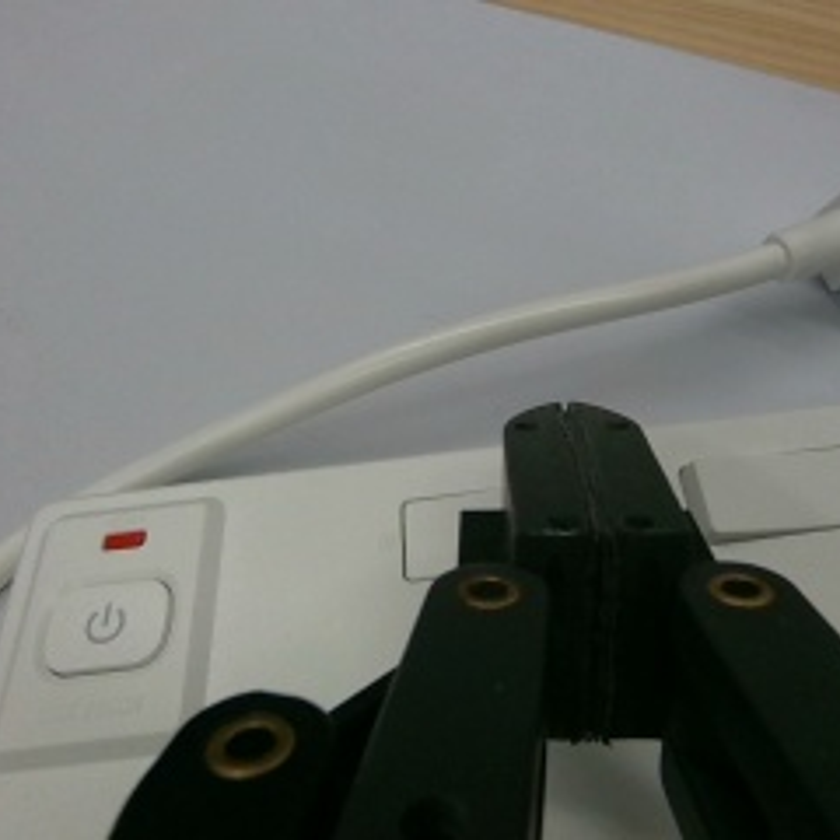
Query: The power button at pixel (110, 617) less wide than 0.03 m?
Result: Yes.
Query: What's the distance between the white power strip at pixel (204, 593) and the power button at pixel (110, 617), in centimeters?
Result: Roughly 1.3 cm.
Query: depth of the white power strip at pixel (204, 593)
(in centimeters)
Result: Roughly 11.4 cm.
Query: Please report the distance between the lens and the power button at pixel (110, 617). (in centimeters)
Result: Roughly 11.1 cm.
